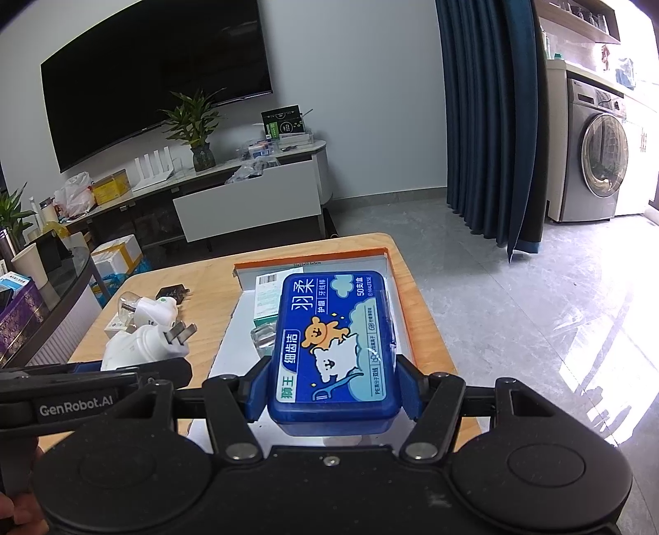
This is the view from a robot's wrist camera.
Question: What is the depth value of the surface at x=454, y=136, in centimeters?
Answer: About 128.3 cm

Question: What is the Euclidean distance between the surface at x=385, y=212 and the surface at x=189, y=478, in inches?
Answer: About 65.1 in

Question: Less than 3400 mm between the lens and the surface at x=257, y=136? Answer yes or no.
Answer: Yes

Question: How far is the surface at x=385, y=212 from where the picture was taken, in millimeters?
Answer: About 1605 mm

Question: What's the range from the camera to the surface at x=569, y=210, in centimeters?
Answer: About 123.4 cm

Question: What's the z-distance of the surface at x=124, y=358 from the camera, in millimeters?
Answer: About 149 mm

